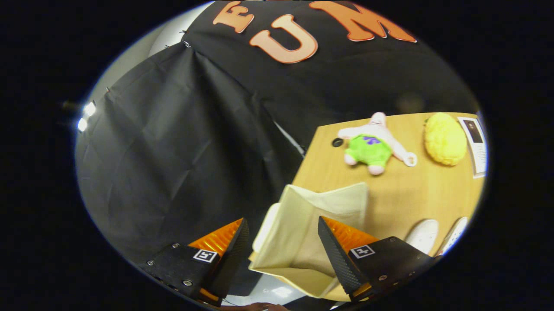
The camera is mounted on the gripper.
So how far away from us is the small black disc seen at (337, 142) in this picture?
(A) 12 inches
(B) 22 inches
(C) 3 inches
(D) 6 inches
(B)
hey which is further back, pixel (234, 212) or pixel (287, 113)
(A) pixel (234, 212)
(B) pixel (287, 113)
(B)
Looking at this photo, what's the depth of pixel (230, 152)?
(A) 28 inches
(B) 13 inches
(A)
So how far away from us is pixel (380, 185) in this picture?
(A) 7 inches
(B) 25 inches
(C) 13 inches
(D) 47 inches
(C)
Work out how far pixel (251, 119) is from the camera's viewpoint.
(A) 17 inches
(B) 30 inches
(B)
